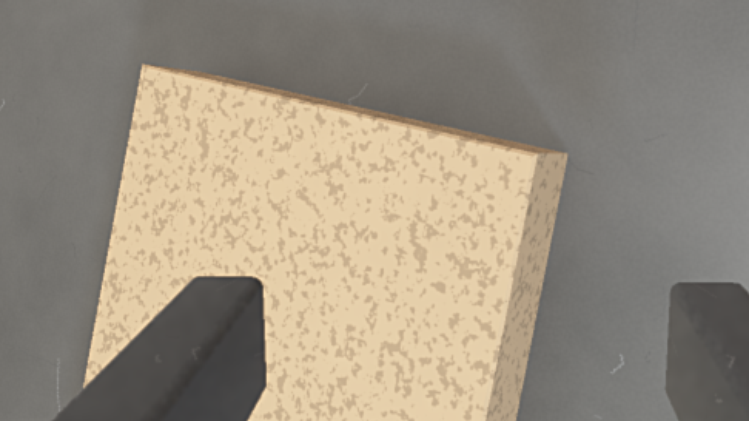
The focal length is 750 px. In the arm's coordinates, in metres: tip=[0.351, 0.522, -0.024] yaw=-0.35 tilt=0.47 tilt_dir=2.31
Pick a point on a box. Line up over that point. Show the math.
Box: pixel (342, 264)
Spot straight below the gripper: (567, 282)
Offset right in the image ≈ -0.053 m
Offset up in the image ≈ 0.004 m
Image right, in the arm's axes = (cos(yaw), sin(yaw)) = (cos(-0.35), sin(-0.35)) = (0.939, -0.343)
Image up, in the arm's axes = (-sin(yaw), cos(yaw)) = (0.343, 0.939)
Move = offset right × image right + offset up × image up = -0.053 × (0.939, -0.343) + 0.004 × (0.343, 0.939) = (-0.048, 0.022) m
Goal = tip + move = (0.351, 0.522) + (-0.048, 0.022) = (0.303, 0.544) m
Length of the move = √((-0.048)² + 0.022²) = 0.053 m
Lined up already (within 0.02 m)? 0.053 ≥ 0.02, so no
